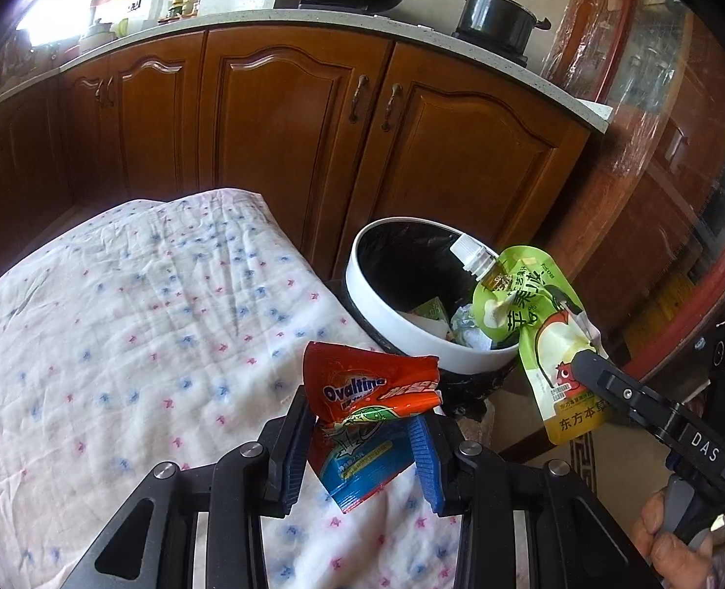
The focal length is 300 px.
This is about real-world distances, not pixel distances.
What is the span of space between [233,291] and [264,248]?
7.0 cm

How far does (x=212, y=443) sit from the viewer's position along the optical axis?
149 millimetres

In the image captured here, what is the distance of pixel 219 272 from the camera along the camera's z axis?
0.820 feet

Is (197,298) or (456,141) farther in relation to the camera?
(456,141)

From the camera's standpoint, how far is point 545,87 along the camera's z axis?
440 mm

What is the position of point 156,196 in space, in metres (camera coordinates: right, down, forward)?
(-0.611, -0.302, 0.743)

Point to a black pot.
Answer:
(495, 17)

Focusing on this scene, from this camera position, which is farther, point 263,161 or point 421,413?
point 263,161

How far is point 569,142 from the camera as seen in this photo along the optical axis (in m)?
0.53

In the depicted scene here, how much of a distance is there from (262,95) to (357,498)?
706 millimetres

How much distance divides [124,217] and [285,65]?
444mm

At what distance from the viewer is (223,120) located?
0.59 metres

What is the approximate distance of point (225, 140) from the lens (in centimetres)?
62.3

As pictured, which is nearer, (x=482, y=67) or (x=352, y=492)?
(x=352, y=492)

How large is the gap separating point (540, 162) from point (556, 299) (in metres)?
0.61

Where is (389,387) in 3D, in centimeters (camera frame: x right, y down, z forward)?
(1.0, 3.4, 11.0)

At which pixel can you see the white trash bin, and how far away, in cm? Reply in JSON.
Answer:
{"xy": [375, 314], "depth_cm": 25.8}

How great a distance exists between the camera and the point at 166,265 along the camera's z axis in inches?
9.49

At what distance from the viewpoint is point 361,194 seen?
2.261 ft
